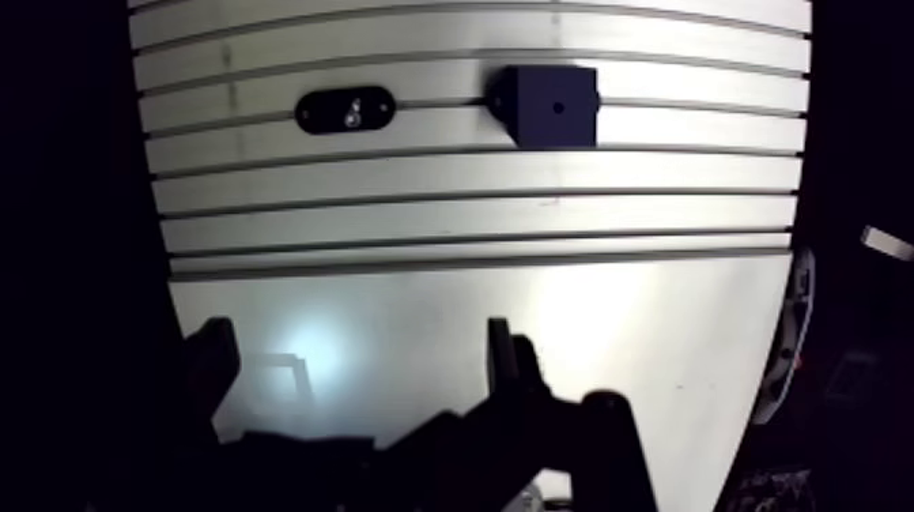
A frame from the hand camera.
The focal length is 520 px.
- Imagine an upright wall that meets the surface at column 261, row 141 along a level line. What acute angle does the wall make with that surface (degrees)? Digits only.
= 90
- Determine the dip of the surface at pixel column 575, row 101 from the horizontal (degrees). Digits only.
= 2
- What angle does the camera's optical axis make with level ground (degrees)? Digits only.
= 70
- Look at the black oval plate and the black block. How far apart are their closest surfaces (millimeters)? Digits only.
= 92
